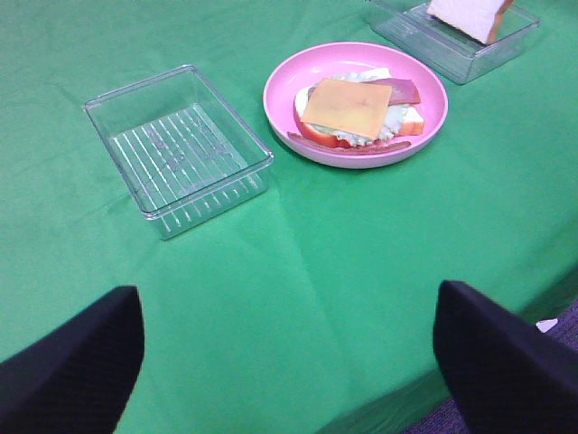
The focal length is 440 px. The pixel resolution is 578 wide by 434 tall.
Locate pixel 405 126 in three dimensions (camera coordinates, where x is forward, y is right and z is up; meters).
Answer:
(0.495, 0.130, 0.079)

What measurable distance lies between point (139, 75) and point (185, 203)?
279 millimetres

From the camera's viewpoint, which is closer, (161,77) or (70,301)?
(70,301)

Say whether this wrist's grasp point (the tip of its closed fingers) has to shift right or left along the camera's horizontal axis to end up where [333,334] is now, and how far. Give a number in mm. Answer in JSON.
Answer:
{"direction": "right", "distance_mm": 38}

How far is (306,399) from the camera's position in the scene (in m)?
0.335

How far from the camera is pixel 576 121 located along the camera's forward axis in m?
0.523

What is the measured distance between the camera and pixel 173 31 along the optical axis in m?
0.669

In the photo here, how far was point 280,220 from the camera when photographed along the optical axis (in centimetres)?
44.1

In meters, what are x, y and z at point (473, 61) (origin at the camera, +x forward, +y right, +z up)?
(0.544, 0.226, 0.164)

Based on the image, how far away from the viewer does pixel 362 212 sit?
0.445 metres

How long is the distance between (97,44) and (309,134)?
0.367 metres

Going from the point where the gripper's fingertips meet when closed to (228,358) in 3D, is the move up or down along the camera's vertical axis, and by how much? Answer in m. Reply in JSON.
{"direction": "down", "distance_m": 0.096}

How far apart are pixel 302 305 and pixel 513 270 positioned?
0.626 ft

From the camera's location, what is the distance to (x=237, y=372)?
0.348 meters

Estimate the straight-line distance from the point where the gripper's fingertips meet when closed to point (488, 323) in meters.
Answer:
0.050

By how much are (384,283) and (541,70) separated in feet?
1.287

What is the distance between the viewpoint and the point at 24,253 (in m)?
0.423

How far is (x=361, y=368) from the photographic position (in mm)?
349

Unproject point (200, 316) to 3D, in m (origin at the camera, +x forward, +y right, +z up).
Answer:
(0.379, -0.074, -0.101)

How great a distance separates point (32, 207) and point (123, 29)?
33.9 cm

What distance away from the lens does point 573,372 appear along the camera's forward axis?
7.5 cm

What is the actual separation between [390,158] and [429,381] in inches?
8.38

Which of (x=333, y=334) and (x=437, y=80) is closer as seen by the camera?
(x=333, y=334)

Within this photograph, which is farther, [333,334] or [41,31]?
[41,31]

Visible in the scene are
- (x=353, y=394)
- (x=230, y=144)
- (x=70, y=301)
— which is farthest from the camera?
(x=230, y=144)

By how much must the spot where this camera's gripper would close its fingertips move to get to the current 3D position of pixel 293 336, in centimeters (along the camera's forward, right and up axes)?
(24.5, 0.6, -8.2)

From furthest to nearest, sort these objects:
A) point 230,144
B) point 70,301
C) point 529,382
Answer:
point 230,144 > point 70,301 > point 529,382
